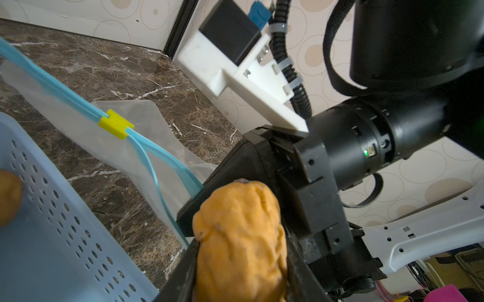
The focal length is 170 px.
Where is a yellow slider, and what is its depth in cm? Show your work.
Pixel: (116, 123)
Edge pixels: (110, 132), (121, 116)
Size in pixels = sqrt((121 - 110)**2 + (132 - 116)**2) = 19 px
Actual size ~ 1.1 cm
Distance = focal length * actual size / size in pixels = 170 * 1.1 / 19 = 9.8 cm
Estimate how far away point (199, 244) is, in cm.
7.4
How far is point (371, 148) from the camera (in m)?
0.111
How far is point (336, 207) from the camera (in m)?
0.088
